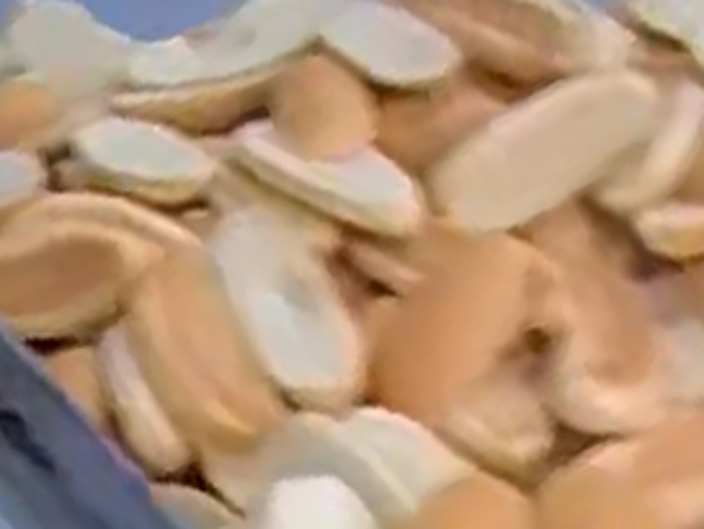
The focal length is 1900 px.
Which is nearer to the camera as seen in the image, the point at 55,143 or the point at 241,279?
the point at 241,279

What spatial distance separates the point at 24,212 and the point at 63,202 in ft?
0.059

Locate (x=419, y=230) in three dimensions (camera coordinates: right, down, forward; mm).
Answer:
(25, -13, 732)

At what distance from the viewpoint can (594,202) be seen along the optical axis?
2.500 feet

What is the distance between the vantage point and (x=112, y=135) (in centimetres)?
80.7

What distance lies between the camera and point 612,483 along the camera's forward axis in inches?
26.12

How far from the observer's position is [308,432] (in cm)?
64.8

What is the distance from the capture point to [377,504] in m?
0.618

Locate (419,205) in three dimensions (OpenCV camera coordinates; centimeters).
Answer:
(2.5, -2.3, 74.3)

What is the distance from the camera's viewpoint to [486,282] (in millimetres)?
699

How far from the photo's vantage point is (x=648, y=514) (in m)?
0.664

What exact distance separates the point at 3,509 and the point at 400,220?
189 millimetres

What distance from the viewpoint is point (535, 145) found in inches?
29.60

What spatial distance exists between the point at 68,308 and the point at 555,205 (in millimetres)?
195

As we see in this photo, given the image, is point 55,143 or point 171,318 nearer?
point 171,318

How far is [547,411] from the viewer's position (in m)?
0.686

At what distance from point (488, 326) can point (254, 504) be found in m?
0.113

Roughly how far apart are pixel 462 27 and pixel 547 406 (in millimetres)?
179

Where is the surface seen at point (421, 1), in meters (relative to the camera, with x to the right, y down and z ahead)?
(0.029, -0.110, 0.803)

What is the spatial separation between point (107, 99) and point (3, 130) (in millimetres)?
54
